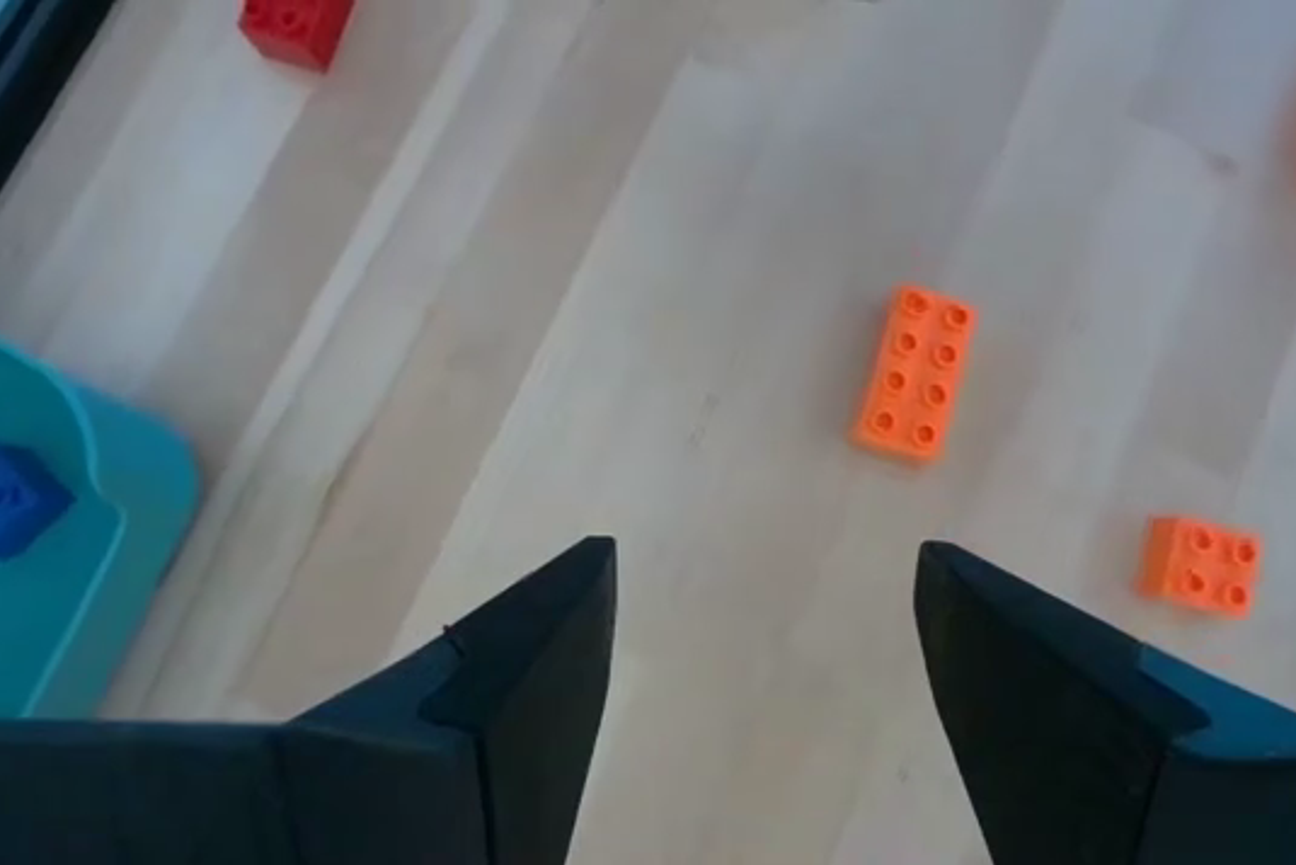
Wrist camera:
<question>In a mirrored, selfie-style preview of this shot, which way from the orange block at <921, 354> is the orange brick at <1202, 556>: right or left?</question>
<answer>left</answer>
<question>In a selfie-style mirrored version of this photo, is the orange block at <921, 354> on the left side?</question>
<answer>yes</answer>
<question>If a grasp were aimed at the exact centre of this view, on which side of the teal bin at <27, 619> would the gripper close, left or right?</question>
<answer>right</answer>
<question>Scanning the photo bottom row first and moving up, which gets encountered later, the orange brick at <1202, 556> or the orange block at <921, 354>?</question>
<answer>the orange block</answer>
